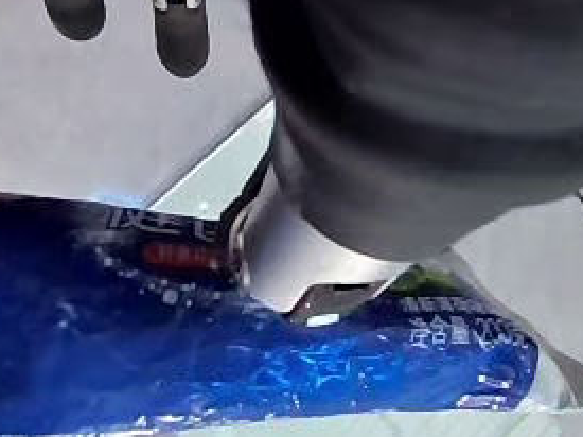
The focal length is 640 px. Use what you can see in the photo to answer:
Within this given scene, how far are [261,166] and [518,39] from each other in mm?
59

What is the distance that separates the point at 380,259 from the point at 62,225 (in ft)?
0.18

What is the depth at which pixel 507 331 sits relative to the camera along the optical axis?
14.3cm

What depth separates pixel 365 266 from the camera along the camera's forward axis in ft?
0.33

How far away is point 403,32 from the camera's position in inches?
2.36

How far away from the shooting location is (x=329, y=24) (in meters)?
0.06

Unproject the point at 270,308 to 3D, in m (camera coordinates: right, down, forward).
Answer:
(-0.004, 0.016, 0.115)

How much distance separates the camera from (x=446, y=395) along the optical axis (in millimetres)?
138

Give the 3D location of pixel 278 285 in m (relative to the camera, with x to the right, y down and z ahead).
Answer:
(-0.002, 0.011, 0.110)

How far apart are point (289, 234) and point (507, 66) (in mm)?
49

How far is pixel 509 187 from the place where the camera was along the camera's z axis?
0.243ft

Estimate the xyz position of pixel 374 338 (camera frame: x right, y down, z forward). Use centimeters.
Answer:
(1.6, 2.3, 12.8)

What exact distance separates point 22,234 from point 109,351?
0.079 feet

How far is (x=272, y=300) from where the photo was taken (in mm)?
112

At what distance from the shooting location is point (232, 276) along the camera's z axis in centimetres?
11.9

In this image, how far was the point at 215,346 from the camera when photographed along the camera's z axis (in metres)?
0.11

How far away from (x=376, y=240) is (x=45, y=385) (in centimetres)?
5.7

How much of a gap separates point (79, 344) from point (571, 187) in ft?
0.25
